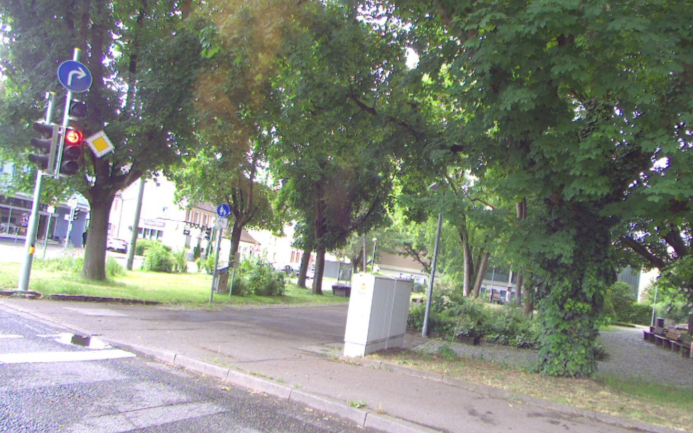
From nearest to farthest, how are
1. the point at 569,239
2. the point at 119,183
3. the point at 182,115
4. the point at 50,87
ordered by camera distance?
the point at 569,239, the point at 50,87, the point at 182,115, the point at 119,183

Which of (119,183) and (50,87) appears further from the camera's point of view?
(119,183)

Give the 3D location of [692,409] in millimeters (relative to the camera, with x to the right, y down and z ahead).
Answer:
(5216, 2788, 7128)

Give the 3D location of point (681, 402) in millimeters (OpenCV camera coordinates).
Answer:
(5329, 2829, 7547)

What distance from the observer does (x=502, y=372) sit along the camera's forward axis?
819 centimetres

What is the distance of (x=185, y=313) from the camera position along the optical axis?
12773mm

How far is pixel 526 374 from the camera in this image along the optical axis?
27.3 ft

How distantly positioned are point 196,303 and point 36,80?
6.73m

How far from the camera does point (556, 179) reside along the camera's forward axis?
702 centimetres

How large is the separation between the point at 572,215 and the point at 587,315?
168 cm

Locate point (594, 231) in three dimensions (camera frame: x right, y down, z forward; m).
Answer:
(4.05, 0.22, 8.13)

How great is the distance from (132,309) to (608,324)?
9932 mm

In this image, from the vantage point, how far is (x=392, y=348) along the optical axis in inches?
368

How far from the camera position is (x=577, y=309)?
7.97 metres

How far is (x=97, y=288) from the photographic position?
48.9 feet

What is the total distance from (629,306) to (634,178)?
3951cm

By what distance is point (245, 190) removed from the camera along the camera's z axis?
32165 millimetres

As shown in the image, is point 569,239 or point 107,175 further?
point 107,175

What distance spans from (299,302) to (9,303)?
39.8ft

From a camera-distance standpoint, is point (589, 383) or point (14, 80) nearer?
point (589, 383)

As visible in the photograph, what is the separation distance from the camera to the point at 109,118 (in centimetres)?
1534

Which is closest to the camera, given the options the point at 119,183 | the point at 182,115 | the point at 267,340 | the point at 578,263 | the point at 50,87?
the point at 578,263

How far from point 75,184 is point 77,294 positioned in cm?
400
